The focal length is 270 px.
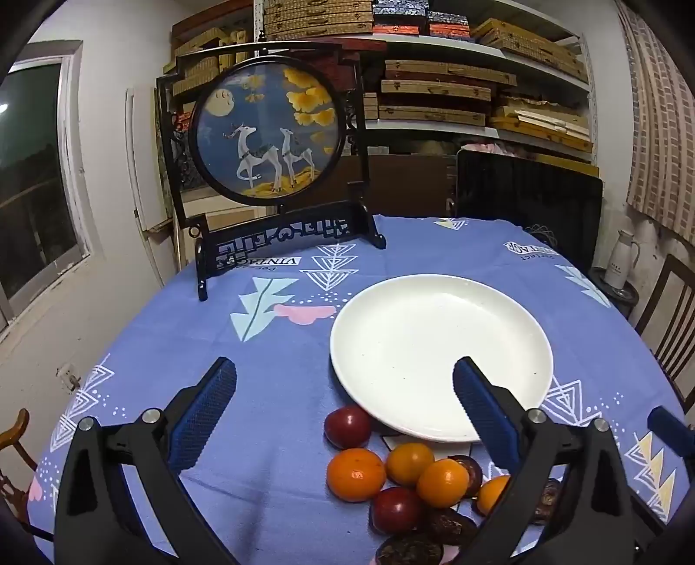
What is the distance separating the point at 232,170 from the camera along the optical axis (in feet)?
1.406

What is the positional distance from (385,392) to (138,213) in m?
1.460

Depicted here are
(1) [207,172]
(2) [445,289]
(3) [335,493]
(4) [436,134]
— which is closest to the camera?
(3) [335,493]

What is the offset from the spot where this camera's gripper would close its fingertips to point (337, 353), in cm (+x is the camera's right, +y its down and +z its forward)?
(-0.6, 3.3, 13.3)

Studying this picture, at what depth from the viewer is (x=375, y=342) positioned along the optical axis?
1.004 ft

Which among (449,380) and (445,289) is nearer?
(449,380)

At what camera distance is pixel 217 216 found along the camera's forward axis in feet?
4.170

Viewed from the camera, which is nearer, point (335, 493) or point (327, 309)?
point (335, 493)

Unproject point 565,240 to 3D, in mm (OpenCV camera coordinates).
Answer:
(1196, -241, 1056)

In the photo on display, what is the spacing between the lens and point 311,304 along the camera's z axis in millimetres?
395

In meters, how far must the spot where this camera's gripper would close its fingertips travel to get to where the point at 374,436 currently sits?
0.132

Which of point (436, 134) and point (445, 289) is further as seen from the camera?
point (436, 134)

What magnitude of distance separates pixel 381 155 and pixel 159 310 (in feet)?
3.614

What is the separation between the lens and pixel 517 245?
1.667 ft

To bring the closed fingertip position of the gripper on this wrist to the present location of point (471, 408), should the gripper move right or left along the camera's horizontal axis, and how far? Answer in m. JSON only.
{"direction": "right", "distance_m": 0.050}

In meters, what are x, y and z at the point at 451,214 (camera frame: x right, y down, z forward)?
(0.530, -0.347, 1.204)

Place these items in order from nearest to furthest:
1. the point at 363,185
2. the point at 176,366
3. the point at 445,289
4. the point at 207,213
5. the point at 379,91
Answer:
the point at 176,366
the point at 445,289
the point at 363,185
the point at 379,91
the point at 207,213

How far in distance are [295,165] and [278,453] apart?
0.474 m

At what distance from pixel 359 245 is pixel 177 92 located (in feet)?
4.902

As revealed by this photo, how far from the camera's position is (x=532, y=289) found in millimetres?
376

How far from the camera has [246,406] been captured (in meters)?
0.244

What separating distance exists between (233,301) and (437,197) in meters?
1.091

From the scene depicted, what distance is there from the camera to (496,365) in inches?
10.13

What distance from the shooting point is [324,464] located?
189 mm

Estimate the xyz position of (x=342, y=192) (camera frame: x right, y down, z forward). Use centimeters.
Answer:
(-0.8, -44.7, 122.8)

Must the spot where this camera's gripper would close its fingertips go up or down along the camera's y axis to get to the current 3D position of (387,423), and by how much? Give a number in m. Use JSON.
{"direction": "down", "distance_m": 0.073}

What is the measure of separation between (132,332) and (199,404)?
40.4 centimetres
